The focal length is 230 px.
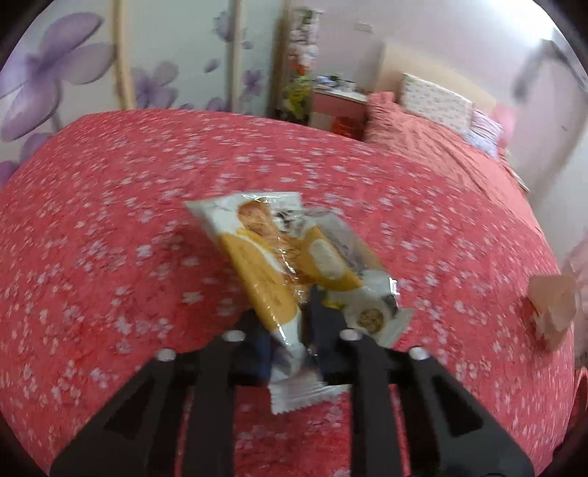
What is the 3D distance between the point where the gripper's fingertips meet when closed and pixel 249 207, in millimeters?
60

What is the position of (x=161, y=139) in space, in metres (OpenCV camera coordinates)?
(-0.175, -0.135, 0.243)

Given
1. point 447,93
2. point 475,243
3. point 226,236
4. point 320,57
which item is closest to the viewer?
point 226,236

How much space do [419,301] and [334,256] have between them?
0.085m

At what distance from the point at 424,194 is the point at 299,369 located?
0.246 metres

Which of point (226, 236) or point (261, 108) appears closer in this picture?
point (226, 236)

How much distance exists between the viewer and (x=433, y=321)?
0.454 feet

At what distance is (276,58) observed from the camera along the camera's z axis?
145.5 centimetres

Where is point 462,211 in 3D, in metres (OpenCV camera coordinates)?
(0.223, -0.040, 0.236)

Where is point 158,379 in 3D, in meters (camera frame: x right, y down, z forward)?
(-0.042, 0.043, 0.051)

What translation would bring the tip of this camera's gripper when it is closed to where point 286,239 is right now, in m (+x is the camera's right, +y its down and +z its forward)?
(-0.004, -0.036, 0.003)

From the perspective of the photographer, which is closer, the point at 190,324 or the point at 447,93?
the point at 190,324

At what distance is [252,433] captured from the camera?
85 millimetres

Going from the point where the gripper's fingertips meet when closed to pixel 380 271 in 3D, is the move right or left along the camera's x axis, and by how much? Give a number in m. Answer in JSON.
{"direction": "right", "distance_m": 0.049}

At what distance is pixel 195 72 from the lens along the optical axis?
780 millimetres

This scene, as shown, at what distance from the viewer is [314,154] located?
250 millimetres

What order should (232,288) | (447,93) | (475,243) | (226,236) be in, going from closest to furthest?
(226,236), (232,288), (475,243), (447,93)

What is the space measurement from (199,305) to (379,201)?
0.185 m

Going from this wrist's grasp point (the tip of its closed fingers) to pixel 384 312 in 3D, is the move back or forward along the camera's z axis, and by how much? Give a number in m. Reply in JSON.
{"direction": "back", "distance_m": 0.023}

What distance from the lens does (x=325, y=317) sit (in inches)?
3.54

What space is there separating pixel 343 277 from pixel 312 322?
3.8 centimetres

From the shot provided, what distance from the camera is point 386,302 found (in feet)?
0.354

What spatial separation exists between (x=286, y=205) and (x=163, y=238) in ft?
0.316

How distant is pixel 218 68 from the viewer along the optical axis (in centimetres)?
92.5

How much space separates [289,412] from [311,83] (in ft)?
6.377

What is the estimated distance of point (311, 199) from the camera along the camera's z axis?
0.654ft

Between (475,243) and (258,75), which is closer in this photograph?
(475,243)
